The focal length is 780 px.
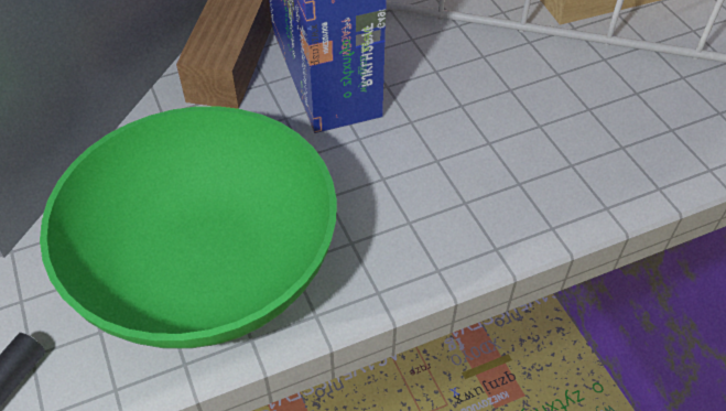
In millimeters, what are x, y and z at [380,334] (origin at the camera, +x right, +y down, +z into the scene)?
(8, 57, 345)

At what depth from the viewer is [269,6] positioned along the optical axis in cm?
46.0

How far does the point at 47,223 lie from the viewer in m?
0.329

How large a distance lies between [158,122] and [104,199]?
45 millimetres

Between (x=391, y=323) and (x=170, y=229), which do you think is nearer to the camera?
(x=391, y=323)

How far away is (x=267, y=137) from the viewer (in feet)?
1.221

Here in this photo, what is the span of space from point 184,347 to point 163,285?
0.186ft

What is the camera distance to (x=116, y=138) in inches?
14.26

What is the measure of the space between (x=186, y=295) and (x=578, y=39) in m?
0.271

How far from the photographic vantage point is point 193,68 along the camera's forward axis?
411mm

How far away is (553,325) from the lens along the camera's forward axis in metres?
1.254

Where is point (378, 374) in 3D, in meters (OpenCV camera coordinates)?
(0.024, 0.260, 1.199)

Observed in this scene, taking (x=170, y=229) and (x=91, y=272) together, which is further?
(x=170, y=229)

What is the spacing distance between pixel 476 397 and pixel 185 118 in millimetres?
906

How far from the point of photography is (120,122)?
422 millimetres

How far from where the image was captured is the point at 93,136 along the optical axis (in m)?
0.402
